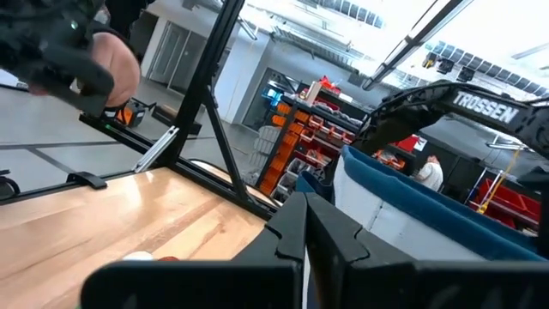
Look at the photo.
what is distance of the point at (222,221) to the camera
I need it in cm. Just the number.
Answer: 59
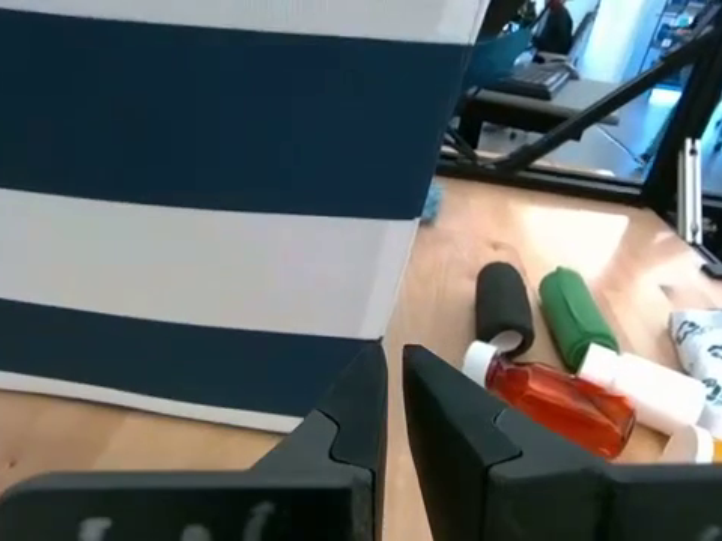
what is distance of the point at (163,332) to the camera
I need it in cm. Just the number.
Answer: 23
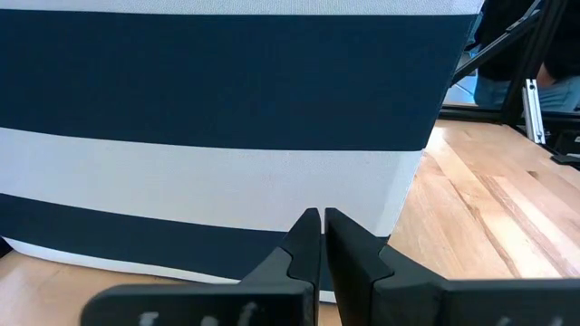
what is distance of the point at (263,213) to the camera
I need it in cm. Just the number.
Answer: 19
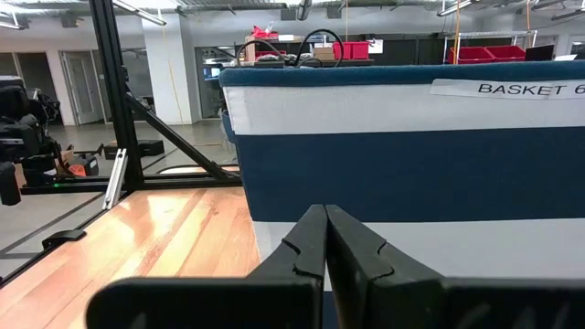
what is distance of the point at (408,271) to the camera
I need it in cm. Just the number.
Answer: 6
